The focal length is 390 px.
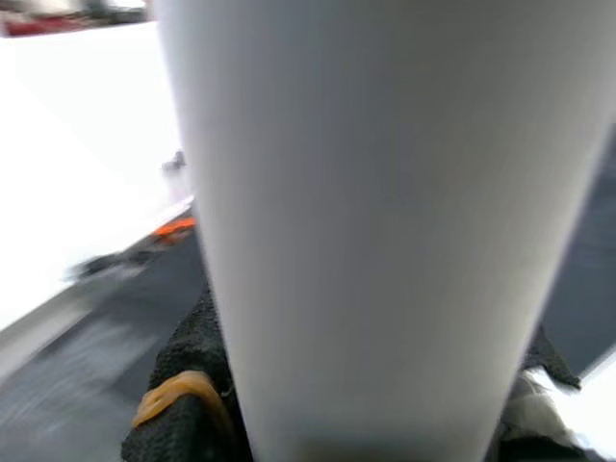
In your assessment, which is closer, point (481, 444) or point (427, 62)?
point (427, 62)

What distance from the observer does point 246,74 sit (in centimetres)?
4.1

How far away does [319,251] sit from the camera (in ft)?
0.15

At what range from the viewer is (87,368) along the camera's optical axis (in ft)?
0.82

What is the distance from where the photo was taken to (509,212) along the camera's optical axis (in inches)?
1.75

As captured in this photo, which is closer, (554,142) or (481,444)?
(554,142)

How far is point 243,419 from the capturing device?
64 mm

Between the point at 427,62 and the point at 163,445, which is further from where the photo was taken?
the point at 163,445

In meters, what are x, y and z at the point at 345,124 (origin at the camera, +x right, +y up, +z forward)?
(0.004, 0.010, 0.041)

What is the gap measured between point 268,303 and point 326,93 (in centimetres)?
2.8

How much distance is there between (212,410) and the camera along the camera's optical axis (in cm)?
6.2

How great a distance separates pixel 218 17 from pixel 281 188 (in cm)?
1.9

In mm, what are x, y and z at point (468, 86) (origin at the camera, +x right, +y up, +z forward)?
(16, 14, 39)

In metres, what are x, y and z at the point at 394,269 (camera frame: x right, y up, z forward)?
(0.010, -0.005, 0.046)

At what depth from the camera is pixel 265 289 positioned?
52mm

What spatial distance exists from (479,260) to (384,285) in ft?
0.04

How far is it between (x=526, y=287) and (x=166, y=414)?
56 millimetres

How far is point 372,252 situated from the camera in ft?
0.15

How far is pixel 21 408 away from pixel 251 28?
28.0cm

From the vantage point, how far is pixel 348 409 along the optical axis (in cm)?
6.0
